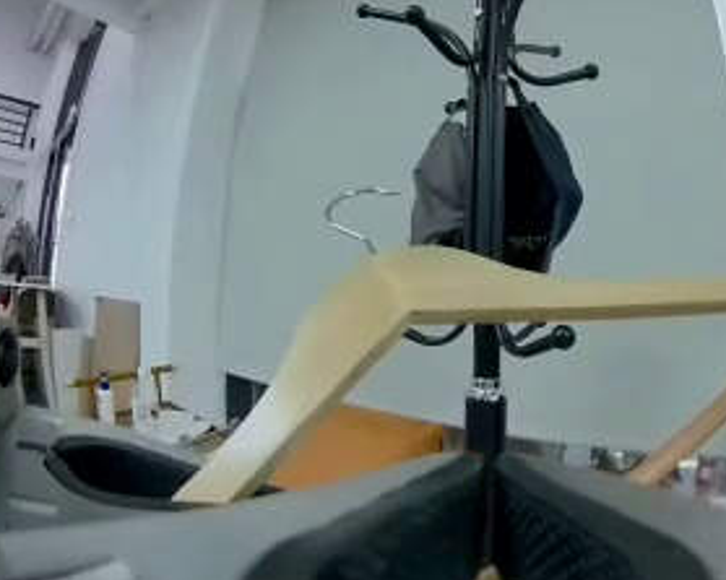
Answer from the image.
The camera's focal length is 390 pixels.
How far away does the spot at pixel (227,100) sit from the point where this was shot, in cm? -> 160.9 cm
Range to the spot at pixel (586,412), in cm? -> 73.9 cm
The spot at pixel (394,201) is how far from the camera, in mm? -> 1092 mm
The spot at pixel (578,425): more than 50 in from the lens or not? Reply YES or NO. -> NO
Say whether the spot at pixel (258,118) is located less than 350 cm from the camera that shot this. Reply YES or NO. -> YES
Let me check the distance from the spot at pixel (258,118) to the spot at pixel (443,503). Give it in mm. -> 1700 mm
